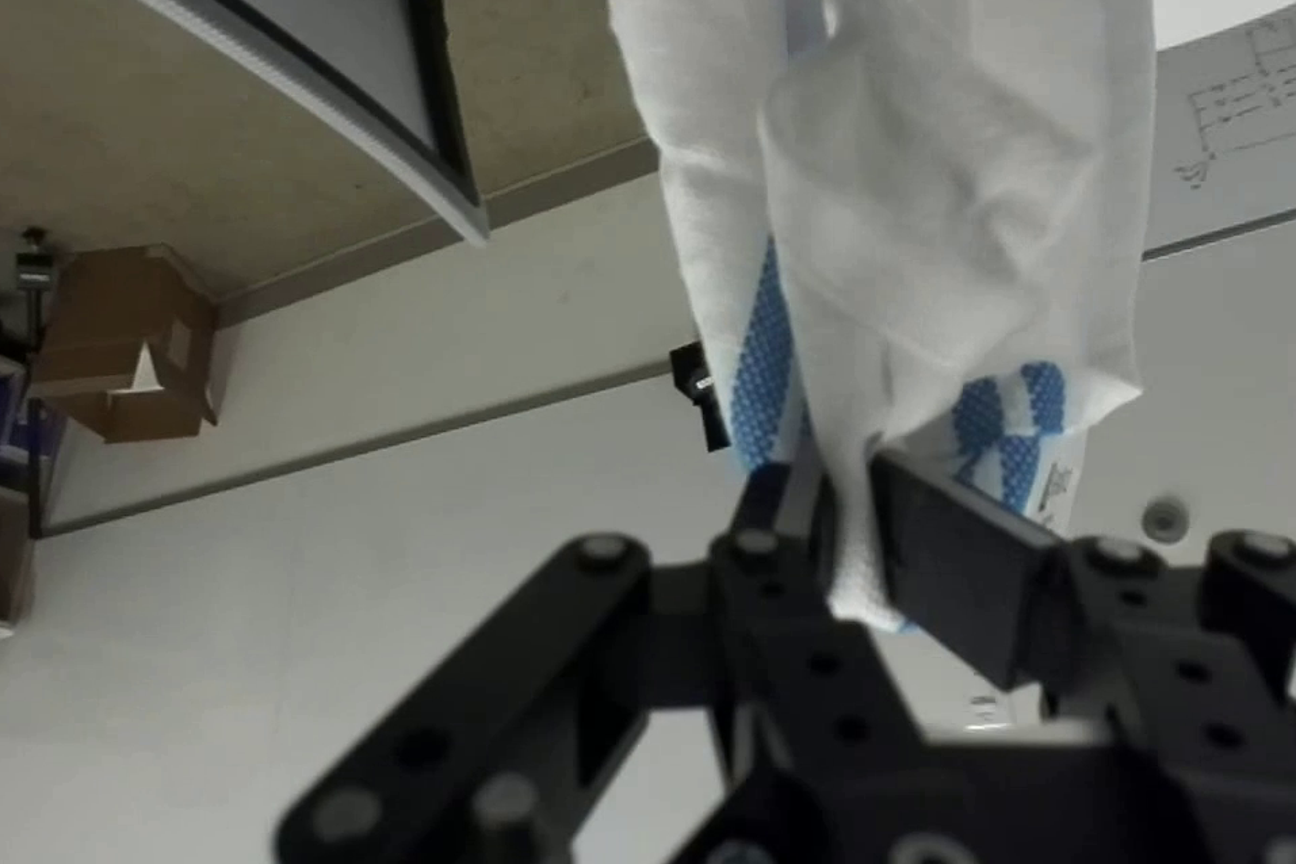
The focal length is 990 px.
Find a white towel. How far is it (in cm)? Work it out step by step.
Position in the image: (903, 145)
Edge pixels: (680, 264), (1138, 264)
Apparent size = 1138 - 680 = 458 px
Actual size ~ 7.3 cm
Distance from the camera = focal length * actual size / apparent size = 990 * 7.3 / 458 = 15.8 cm
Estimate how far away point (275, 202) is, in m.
2.32
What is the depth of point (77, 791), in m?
2.29
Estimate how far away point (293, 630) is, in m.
2.09
